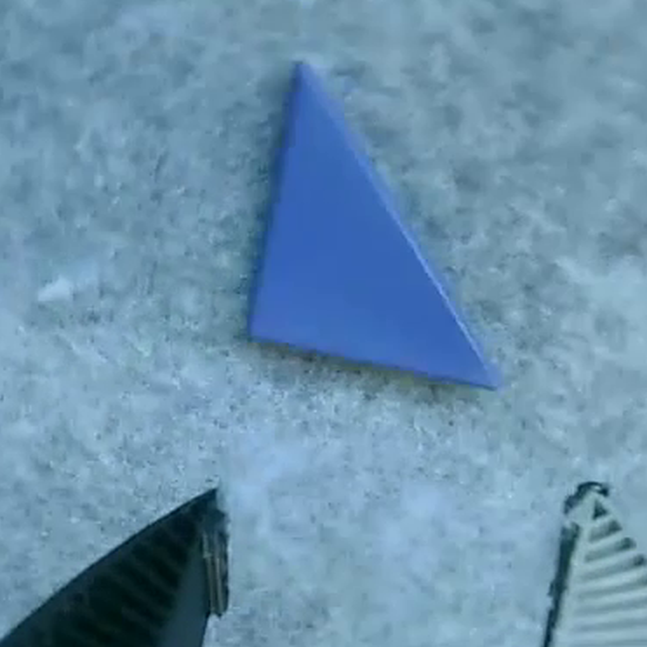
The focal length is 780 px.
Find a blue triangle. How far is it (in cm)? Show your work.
Pixel: (350, 270)
Edges: (248, 313), (401, 222)
Apparent size = √((401 − 248)² + (313 − 222)²) = 178 px
Actual size ≈ 3.0 cm
Distance = focal length × actual size / apparent size = 780 × 3.0 / 178 = 13.1 cm
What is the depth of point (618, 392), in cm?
15.1
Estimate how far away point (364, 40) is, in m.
0.129
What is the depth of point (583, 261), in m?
0.141
